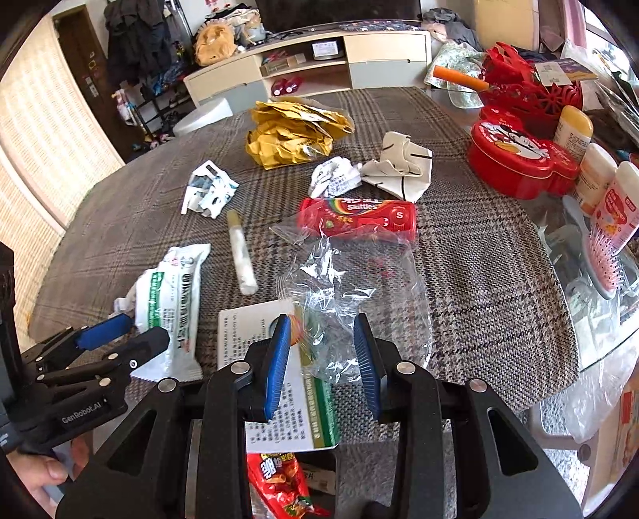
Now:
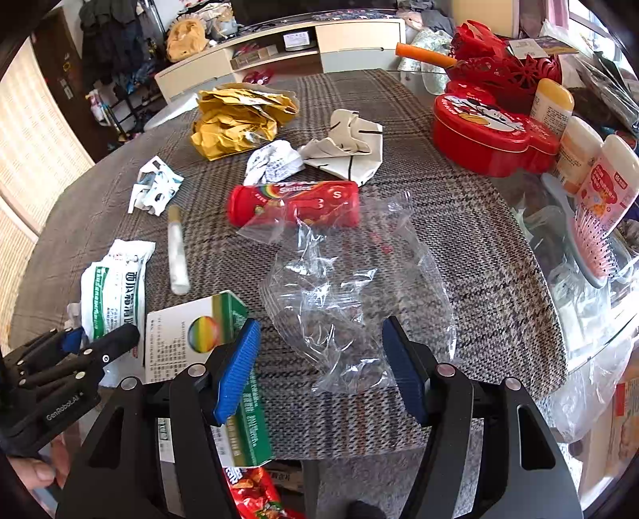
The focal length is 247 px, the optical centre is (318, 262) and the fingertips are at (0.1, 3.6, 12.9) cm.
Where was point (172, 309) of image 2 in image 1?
[248, 308]
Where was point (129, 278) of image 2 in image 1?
[185, 279]
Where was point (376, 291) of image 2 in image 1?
[427, 296]
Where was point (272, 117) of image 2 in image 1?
[328, 134]
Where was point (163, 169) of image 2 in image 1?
[220, 174]
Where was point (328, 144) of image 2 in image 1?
[387, 165]
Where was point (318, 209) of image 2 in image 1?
[383, 227]
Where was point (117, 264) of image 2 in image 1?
[173, 268]
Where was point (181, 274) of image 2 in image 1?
[249, 276]
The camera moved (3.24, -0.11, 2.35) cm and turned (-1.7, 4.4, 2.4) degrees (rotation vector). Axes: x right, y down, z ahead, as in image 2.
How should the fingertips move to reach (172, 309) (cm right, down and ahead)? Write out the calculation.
Same point in image 1: (248, 308)
Lens distortion: too large to triangulate
Depth ≈ 12.9 cm
Right of the camera ≈ -8.9 cm
Down from the camera ≈ 2.8 cm
Offset = (right, down, depth) − fingertips = (-8.9, 2.8, 12.9) − (0.1, 3.6, 12.9) = (-9.0, -0.8, 0.0) cm
Between the fingers? no
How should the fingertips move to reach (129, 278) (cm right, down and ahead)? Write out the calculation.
Same point in image 1: (185, 279)
Lens distortion: too large to triangulate
Depth ≈ 16.7 cm
Right of the camera ≈ -16.3 cm
Down from the camera ≈ 1.4 cm
Offset = (right, down, depth) − fingertips = (-16.3, 1.4, 16.7) − (0.1, 3.6, 12.9) = (-16.4, -2.2, 3.8) cm
Between the fingers? no
